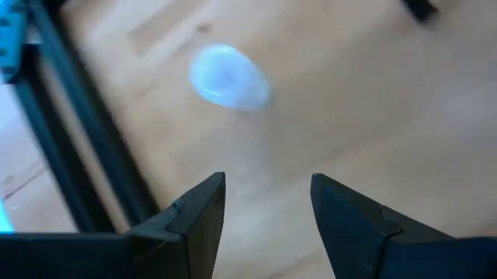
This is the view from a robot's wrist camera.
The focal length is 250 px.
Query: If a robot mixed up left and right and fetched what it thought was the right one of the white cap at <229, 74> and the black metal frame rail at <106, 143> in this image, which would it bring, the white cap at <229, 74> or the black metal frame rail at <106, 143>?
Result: The black metal frame rail
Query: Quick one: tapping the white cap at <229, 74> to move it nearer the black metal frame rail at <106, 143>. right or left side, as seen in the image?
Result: Right
